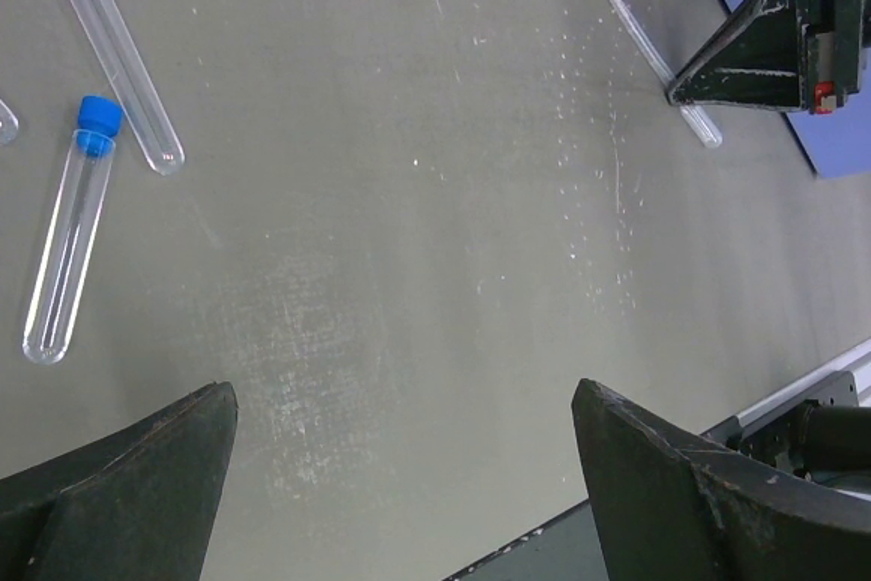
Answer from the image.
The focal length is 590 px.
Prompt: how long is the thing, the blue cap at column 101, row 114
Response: 0.019 m

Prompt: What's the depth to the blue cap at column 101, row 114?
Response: 0.191 m

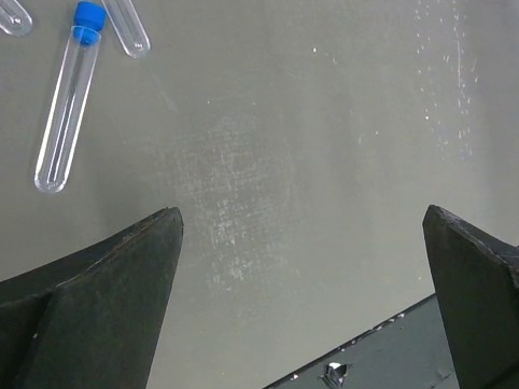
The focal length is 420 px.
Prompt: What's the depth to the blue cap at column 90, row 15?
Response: 0.191 m

